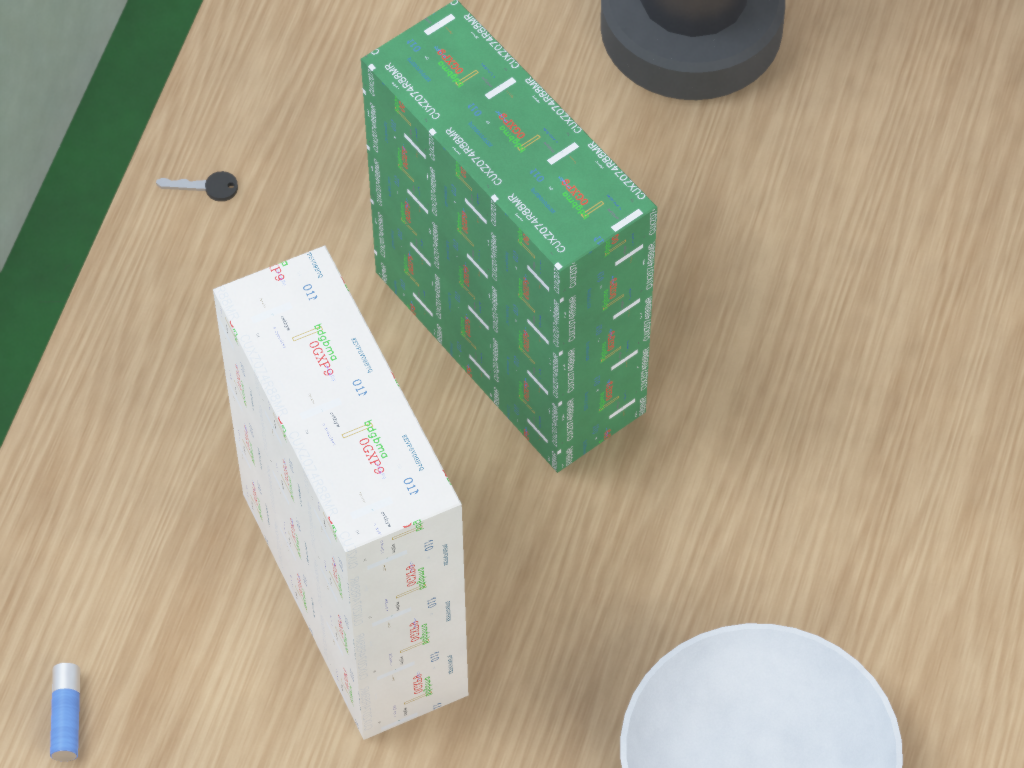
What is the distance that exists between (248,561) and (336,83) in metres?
0.31

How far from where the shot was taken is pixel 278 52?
2.00 meters

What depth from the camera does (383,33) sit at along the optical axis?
2011 mm

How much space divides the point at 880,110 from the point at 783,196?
3.27 inches

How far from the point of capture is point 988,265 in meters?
1.93

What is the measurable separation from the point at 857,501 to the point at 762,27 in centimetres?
29.5

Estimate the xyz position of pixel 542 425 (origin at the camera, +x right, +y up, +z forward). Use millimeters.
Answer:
(16, -22, 1836)

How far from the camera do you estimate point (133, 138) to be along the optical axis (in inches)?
109.26

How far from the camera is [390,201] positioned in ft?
6.03

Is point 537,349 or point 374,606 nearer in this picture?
point 374,606

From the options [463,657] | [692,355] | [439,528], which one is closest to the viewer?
[439,528]

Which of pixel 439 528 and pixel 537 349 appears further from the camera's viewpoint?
pixel 537 349

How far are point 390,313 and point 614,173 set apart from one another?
240mm

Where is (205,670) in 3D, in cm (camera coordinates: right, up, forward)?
(-16.0, -15.0, 180.1)

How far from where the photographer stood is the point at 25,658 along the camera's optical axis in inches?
71.04

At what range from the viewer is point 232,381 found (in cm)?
173.2

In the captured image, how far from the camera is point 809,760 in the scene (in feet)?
5.80

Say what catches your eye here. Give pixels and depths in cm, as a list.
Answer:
- battery (65, 712): 177.3 cm
